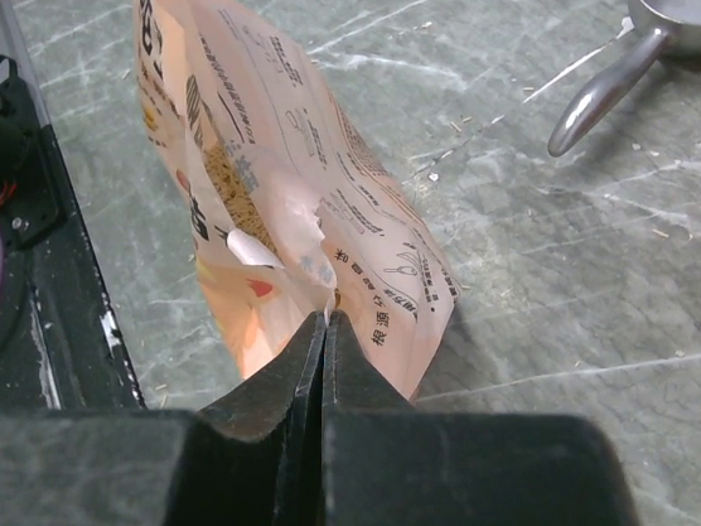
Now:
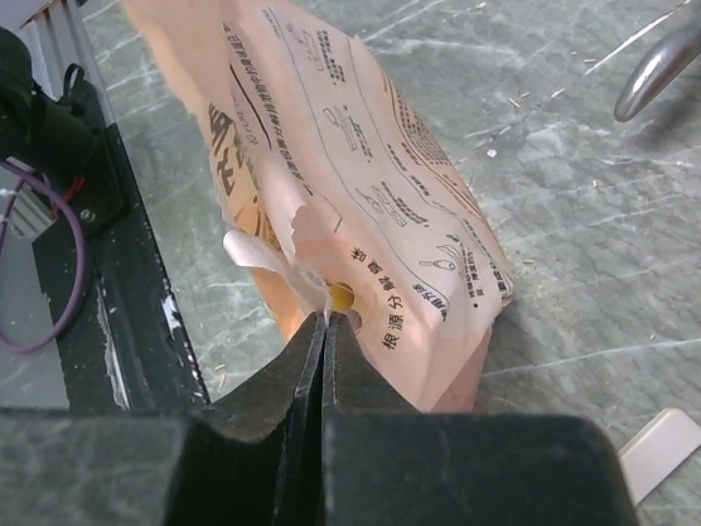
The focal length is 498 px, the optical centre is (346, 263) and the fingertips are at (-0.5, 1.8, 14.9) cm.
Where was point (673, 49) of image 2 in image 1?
[602, 90]
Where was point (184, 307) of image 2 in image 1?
[124, 323]
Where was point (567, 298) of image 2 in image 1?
[501, 325]
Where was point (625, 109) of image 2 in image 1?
[558, 145]
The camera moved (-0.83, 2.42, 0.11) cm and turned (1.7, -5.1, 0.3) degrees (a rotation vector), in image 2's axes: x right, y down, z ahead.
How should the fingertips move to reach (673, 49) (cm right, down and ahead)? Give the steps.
In image 1: (602, 90)
Lens distortion: small
Without the rotation = (602, 90) rotated by (-1.7, 5.1, -0.3) degrees = (657, 96)
Shift in y = 96 - 49 = 47 px
Pixels from centre = 96 - 263 = -167 px
Depth = (focal length * move down - pixels from centre * move ahead) / shift = (498 * 2.42 - (-167) * 0.11) / 47 = (1205.16 - (-18.37)) / 47 = 1223.53 / 47 = 26.0 cm
Right of the camera ≈ 17.4 cm
Down from the camera ≈ -11.3 cm
From the fingertips = (right, down, depth) - fingertips = (17.4, -11.3, 26.0) - (-0.5, 1.8, 14.9) = (17.9, -13.1, 11.1) cm
Between the fingers? no
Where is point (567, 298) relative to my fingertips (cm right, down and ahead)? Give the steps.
In image 1: (501, 325)
Lens distortion: small
Without the rotation = (501, 325) rotated by (-1.7, 5.1, -0.3) degrees = (552, 341)
Shift in y = 341 - 298 = 43 px
Pixels from centre = 341 - 263 = 78 px
Depth = (focal length * move down - pixels from centre * move ahead) / shift = (498 * 2.42 - 78 * 0.11) / 43 = (1205.16 - 8.58) / 43 = 1196.58 / 43 = 27.8 cm
Right of the camera = (x - centre x) * depth / focal length = (567 - 346) * 27.8 / 498 = 12.3 cm
Down from the camera = (y - centre y) * depth / focal length = (298 - 263) * 27.8 / 498 = 2.0 cm
From the fingertips = (right, down, depth) - fingertips = (12.3, 2.0, 27.8) - (-0.5, 1.8, 14.9) = (12.8, 0.2, 12.9) cm
Between the fingers? no
